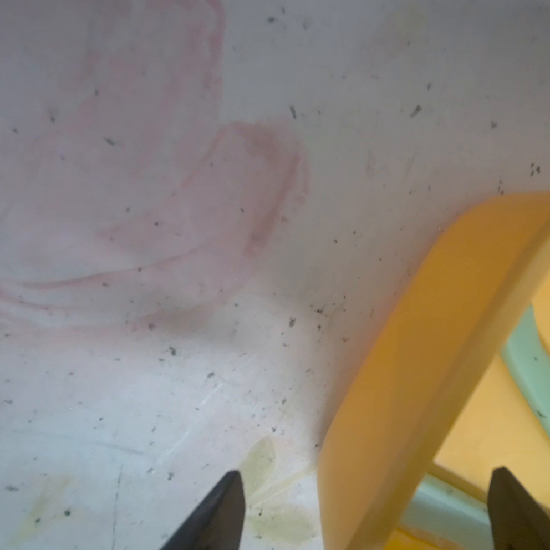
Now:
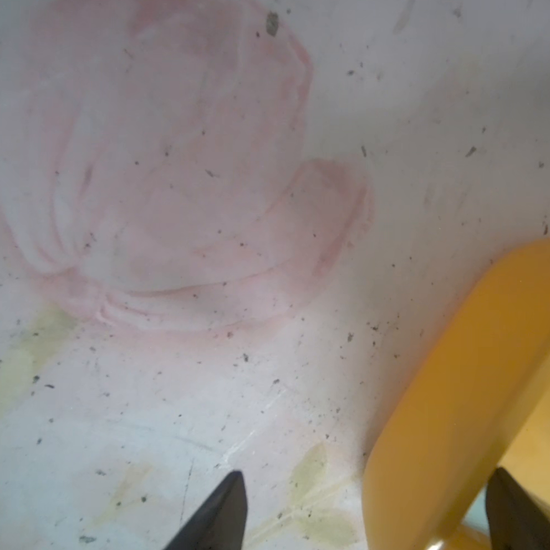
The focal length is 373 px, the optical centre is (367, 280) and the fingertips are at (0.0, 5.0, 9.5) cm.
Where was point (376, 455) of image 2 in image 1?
[328, 445]
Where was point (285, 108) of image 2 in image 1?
[195, 62]
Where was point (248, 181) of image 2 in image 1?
[157, 149]
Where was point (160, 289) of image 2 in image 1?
[62, 278]
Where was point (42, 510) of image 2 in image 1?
out of view
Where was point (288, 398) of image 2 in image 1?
[225, 392]
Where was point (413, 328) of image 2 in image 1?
[362, 309]
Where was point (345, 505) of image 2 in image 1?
[299, 500]
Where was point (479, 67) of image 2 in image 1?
[421, 13]
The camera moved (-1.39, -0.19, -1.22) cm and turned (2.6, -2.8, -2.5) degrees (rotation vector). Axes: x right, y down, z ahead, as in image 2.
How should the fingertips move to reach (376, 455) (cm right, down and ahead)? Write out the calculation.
Match in image 1: (328, 445)
Lens distortion: small
Without the rotation = (328, 445) rotated by (-2.6, 2.8, 2.5) degrees = (338, 463)
Parallax in x = 338 - 376 = -38 px
Pixels from centre = 338 - 367 = -29 px
Depth = (focal length × move right - pixels from centre × move ahead) / parallax = (373 × (-1.39) - (-29) × (-1.22)) / (-38) = (-518.47 - 35.38) / (-38) = -553.85 / (-38) = 14.6 cm
Right of the camera ≈ 0.3 cm
Down from the camera ≈ 6.4 cm
Offset = (right, down, depth) - fingertips = (0.3, 6.4, 14.6) - (0.0, 5.0, 9.5) = (0.3, 1.4, 5.1) cm
Is that point where the fingertips would close? no
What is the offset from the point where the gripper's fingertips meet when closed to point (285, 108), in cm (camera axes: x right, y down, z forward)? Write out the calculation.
Match in image 1: (195, 62)
Lens distortion: small
Without the rotation = (195, 62) rotated by (-2.6, 2.8, 2.5) degrees = (229, 82)
Parallax in x = 229 - 285 = -56 px
Pixels from centre = 229 - 367 = -138 px
Depth = (focal length × move right - pixels from centre × move ahead) / parallax = (373 × (-1.39) - (-138) × (-1.22)) / (-56) = (-518.47 - 168.36) / (-56) = -686.83 / (-56) = 12.3 cm
Right of the camera ≈ -2.7 cm
Down from the camera ≈ -5.3 cm
Offset = (right, down, depth) - fingertips = (-2.7, -5.3, 12.3) - (0.0, 5.0, 9.5) = (-2.7, -10.3, 2.8) cm
Is that point where the fingertips would close? no
